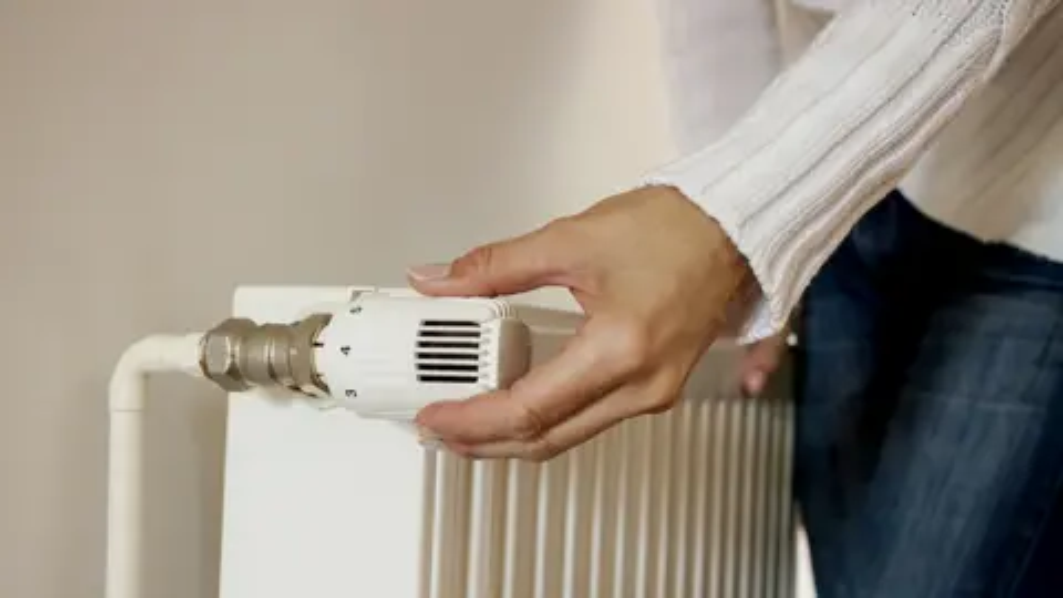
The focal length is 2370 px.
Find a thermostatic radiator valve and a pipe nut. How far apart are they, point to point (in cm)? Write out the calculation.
Thermostatic radiator valve: pixel (377, 353), depth ≈ 96.2 cm
Pipe nut: pixel (224, 353), depth ≈ 103.8 cm
Gap across the image ≈ 7.2 cm
Depth gap = 103.8 - 96.2 = 7.6 cm
Total distance = sqrt(gap across the image^2 + depth gap^2) = sqrt(7.2^2 + 7.6^2) = 10.5 cm
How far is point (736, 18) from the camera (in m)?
1.262
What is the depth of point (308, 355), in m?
0.992
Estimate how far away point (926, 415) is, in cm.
123.3
